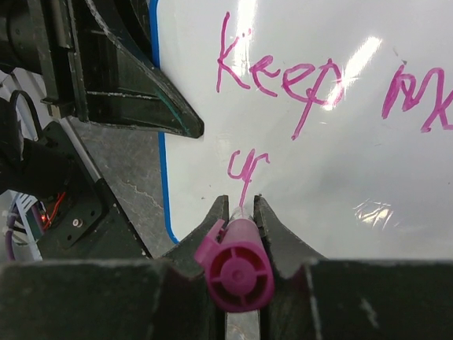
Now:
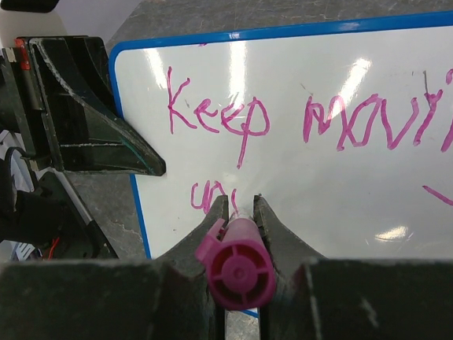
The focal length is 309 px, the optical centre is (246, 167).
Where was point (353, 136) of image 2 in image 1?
[446, 117]
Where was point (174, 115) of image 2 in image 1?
[223, 71]
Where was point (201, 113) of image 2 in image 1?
[259, 72]
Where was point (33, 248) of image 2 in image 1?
[35, 200]
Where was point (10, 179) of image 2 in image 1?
[17, 125]
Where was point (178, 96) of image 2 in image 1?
[233, 49]
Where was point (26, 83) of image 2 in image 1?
[53, 12]
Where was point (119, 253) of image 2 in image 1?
[131, 216]
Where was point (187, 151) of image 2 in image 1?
[233, 114]
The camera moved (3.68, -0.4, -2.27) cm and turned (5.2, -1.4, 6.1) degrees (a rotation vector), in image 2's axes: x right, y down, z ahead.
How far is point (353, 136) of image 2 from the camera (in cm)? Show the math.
Match in image 1: (446, 117)
Lens distortion: small
Corrected for the turn = (446, 117) rotated by (-5.2, 1.4, -6.1) degrees = (449, 123)
Shift in x = 449 − 353 = 96 px
Pixels from centre = 449 − 246 = 203 px
Depth = (focal length × move right − pixels from centre × move ahead) / shift = (309 × 3.68 − 203 × (-2.27)) / 96 = (1137.12 − (-460.81)) / 96 = 1597.93 / 96 = 16.6 cm
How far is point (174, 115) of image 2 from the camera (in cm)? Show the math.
Match in image 1: (223, 71)
Lens distortion: small
Corrected for the turn = (223, 71) rotated by (-5.2, 1.4, -6.1) degrees = (223, 104)
Shift in x = 223 − 174 = 49 px
Pixels from centre = 223 − 246 = -23 px
Depth = (focal length × move right − pixels from centre × move ahead) / shift = (309 × 3.68 − (-23) × (-2.27)) / 49 = (1137.12 − 52.21) / 49 = 1084.91 / 49 = 22.1 cm
